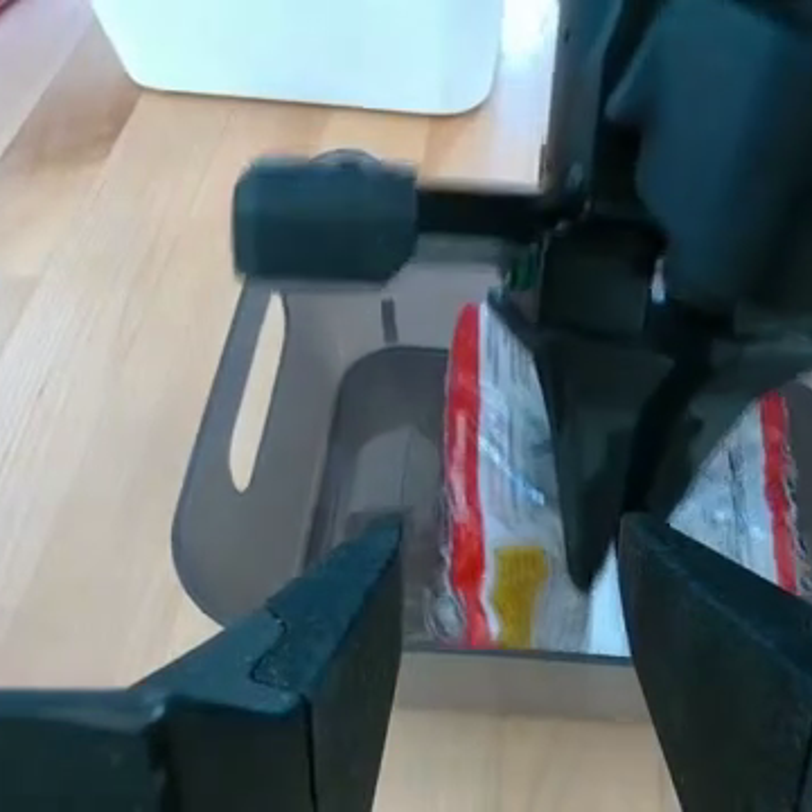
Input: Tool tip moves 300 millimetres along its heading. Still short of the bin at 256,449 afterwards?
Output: no
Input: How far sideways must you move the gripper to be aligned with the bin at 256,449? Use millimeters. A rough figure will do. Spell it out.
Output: left seventy-three millimetres
